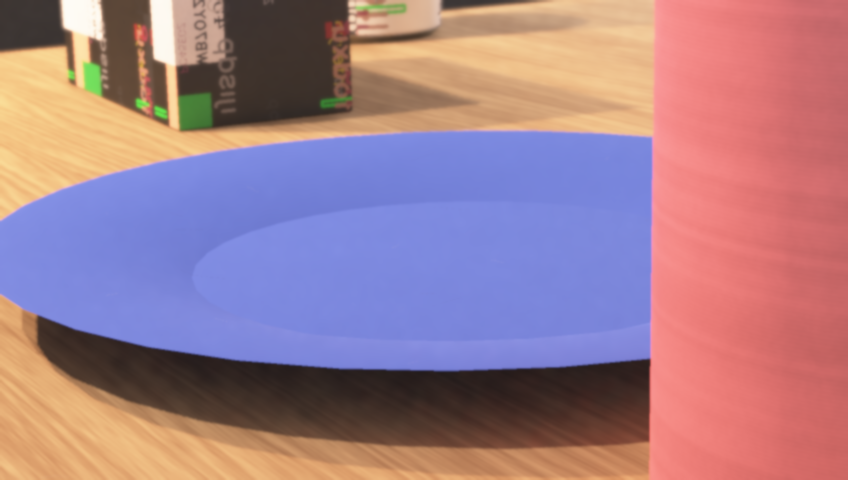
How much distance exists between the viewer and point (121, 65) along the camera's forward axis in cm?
64.8

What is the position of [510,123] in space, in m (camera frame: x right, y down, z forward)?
(0.030, -0.040, 0.606)

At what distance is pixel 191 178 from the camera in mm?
470

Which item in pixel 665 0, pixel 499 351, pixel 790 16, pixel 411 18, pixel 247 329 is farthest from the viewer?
pixel 411 18

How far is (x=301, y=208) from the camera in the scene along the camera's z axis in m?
0.46

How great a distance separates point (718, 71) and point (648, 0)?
2.386 feet

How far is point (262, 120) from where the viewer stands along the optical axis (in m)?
0.62

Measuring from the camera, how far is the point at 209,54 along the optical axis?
603mm

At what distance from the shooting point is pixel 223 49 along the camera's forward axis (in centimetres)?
60.5

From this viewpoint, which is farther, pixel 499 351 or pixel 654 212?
pixel 499 351

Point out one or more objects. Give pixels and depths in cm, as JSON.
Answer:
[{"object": "plate", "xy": [357, 251], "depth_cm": 42.4}]

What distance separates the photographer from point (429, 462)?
30.0 cm

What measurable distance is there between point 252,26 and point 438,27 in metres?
0.26

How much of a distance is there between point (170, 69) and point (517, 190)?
175 millimetres

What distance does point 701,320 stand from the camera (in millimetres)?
248

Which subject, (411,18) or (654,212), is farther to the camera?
(411,18)

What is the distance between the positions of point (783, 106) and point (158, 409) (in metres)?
0.15

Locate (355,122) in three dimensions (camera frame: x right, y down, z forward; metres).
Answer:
(-0.024, -0.041, 0.614)
